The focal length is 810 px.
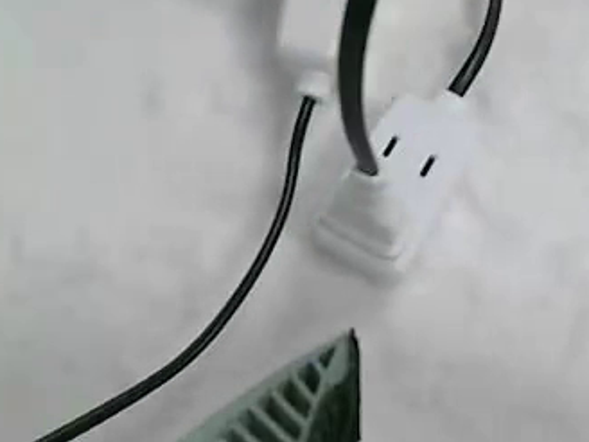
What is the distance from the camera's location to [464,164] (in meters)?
0.229

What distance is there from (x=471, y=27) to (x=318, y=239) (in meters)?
0.084

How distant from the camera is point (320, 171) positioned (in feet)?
0.826

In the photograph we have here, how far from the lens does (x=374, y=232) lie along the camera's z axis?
22.7cm

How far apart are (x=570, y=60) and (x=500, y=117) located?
2.9 centimetres

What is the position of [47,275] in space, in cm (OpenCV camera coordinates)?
(-7.3, 1.6, 25.7)

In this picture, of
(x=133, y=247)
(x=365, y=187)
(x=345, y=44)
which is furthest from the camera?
(x=133, y=247)

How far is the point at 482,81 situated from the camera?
0.818 feet

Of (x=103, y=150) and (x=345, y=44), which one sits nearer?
(x=345, y=44)

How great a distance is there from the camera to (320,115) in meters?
0.255

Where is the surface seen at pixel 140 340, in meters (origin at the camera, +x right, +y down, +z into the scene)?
(-0.045, 0.035, 0.248)

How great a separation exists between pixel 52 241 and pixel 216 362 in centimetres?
6.3

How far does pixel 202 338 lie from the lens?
231mm

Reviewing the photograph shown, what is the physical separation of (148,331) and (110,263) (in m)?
0.024

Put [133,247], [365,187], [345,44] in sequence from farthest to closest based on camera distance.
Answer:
[133,247] → [365,187] → [345,44]

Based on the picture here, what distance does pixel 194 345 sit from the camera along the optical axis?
23.0cm

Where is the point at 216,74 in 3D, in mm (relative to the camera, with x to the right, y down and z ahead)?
(-25, -47, 264)

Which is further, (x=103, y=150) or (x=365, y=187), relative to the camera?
(x=103, y=150)

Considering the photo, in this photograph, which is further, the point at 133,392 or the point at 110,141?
the point at 110,141

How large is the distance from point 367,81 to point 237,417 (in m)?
0.168

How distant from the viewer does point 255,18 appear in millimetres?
266

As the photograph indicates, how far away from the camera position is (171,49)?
26.9 cm

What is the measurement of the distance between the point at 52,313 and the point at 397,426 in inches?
4.23
